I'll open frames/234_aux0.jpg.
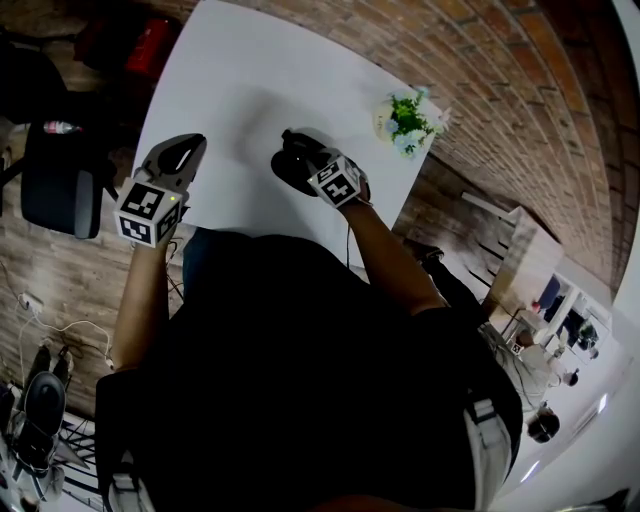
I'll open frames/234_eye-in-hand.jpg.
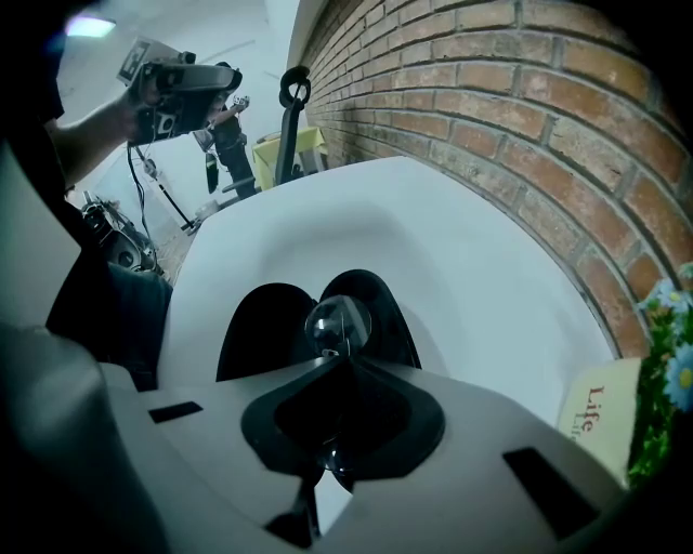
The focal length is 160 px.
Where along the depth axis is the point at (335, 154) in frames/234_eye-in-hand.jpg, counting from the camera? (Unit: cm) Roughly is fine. Close to 109 cm.
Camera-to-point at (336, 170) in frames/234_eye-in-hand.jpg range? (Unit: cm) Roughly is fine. Around 38 cm.
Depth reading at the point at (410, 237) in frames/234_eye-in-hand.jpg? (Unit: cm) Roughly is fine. About 21 cm from the camera.
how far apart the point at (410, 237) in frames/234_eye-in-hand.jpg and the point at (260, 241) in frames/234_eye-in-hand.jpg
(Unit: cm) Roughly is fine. Around 23 cm, point to point.
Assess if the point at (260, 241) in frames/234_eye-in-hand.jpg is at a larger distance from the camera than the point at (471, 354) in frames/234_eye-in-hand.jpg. Yep.
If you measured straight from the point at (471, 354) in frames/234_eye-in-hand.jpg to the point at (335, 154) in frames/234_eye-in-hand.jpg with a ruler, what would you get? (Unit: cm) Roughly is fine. About 143 cm, straight-line.
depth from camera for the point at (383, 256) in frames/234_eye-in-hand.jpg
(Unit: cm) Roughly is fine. Roughly 20 cm.
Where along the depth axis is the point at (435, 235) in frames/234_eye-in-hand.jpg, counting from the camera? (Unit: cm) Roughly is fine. Around 21 cm.
